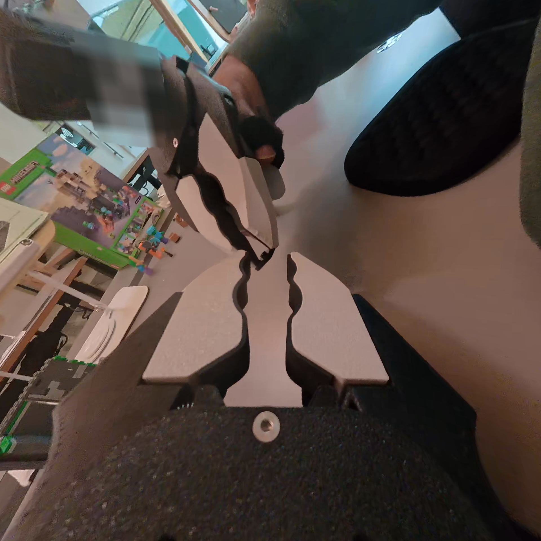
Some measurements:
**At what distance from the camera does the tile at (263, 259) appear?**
15.2 centimetres

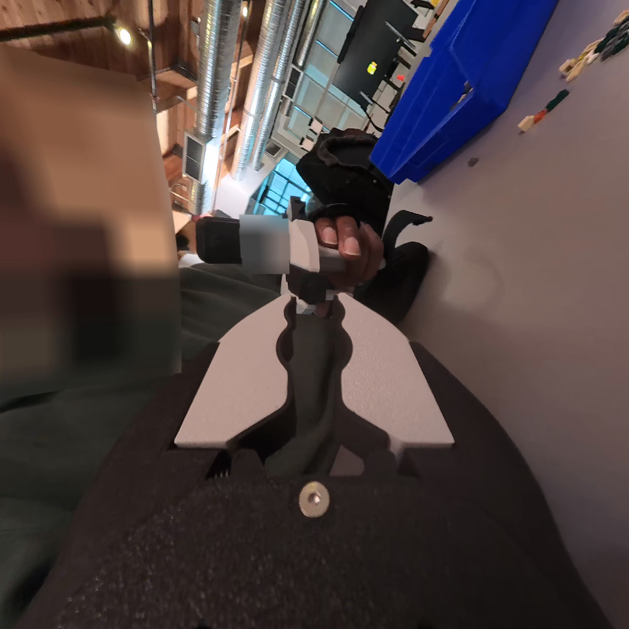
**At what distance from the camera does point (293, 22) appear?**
445.0 centimetres

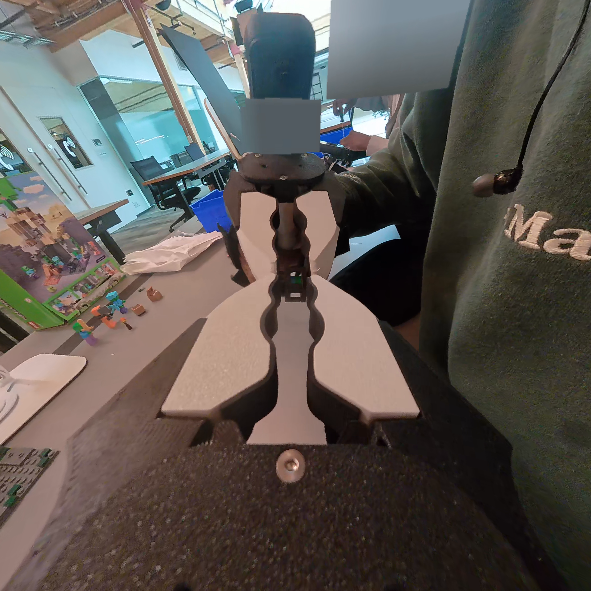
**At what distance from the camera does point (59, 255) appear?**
52.1 centimetres

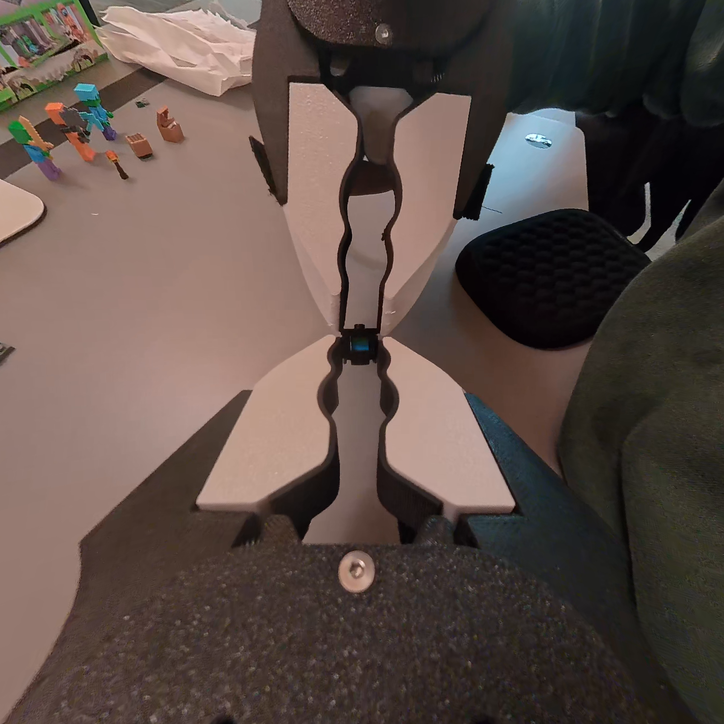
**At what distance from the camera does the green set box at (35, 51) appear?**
35.6 centimetres

